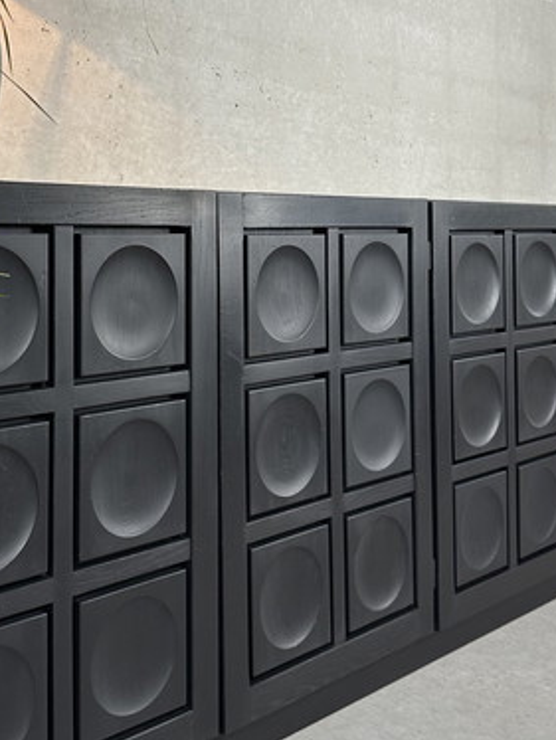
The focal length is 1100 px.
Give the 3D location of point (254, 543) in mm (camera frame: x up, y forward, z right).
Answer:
(-282, 1866, -41)

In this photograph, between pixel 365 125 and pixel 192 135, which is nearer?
pixel 192 135

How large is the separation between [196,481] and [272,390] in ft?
0.75

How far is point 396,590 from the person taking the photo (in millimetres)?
2192

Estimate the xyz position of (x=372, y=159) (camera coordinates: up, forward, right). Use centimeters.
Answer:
(56, 289, 25)

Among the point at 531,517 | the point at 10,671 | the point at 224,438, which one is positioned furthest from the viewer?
the point at 531,517

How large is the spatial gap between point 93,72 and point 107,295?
764mm

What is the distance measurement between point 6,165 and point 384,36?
1.30 metres

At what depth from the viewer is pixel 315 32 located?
2.69 m

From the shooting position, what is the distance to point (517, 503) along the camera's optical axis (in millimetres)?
2529

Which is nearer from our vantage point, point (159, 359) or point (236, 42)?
point (159, 359)

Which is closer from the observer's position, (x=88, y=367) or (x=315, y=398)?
(x=88, y=367)

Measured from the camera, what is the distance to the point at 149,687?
1.69 metres

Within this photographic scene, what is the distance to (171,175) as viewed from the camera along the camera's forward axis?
7.73 ft

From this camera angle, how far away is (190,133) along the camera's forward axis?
2391mm

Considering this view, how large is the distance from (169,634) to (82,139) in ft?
3.25

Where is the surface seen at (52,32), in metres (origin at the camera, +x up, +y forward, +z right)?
(0.66, 2.07, -0.44)

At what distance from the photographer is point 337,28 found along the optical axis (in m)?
2.76

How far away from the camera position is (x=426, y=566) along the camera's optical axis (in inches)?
89.0

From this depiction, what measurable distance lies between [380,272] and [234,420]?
49 cm

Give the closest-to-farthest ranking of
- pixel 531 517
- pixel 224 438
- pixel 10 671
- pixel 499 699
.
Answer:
pixel 10 671 → pixel 224 438 → pixel 499 699 → pixel 531 517

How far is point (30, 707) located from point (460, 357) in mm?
1183

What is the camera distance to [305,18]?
2.66 meters
